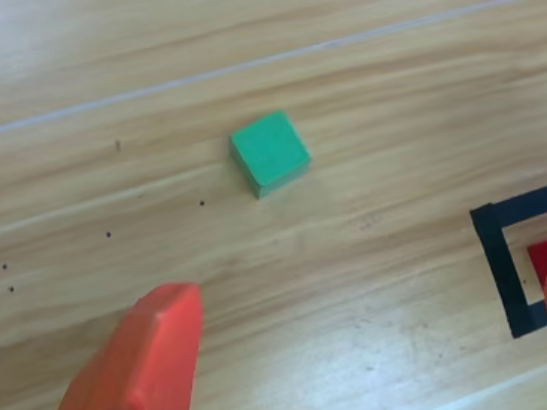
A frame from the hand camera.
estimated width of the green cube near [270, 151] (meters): 0.04
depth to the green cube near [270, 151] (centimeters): 39
